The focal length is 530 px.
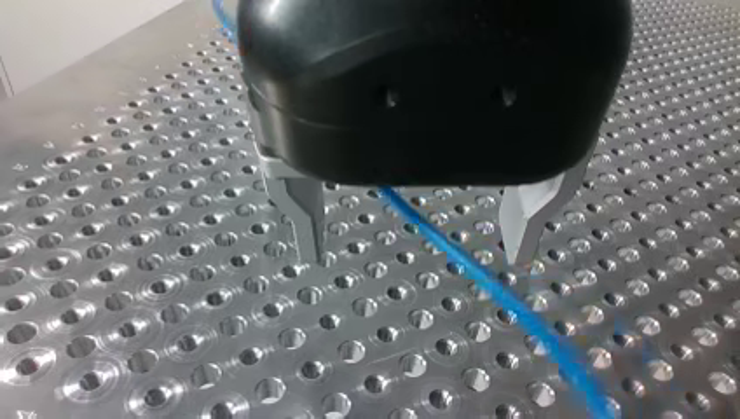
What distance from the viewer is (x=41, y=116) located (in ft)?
0.883

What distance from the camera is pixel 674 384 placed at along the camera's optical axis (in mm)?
172

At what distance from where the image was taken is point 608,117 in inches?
12.82

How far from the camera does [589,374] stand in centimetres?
17.2

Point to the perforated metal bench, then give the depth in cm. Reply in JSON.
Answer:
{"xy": [131, 288], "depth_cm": 18.4}

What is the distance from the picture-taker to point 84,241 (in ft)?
0.657

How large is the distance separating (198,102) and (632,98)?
0.908ft

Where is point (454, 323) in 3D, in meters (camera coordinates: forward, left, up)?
(0.184, -0.027, -0.034)

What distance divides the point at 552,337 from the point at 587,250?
5.7 cm

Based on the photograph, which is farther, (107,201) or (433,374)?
(107,201)

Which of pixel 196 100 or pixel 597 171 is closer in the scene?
pixel 597 171

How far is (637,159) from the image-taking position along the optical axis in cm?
28.8

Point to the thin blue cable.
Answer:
(501, 294)

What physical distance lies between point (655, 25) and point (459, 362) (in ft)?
1.507

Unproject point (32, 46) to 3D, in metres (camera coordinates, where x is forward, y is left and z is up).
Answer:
(1.381, 0.896, 0.469)

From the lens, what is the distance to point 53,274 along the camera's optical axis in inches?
7.31

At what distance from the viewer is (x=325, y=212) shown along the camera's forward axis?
0.746ft

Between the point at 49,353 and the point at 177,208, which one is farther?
the point at 177,208

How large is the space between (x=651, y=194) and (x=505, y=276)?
0.107m
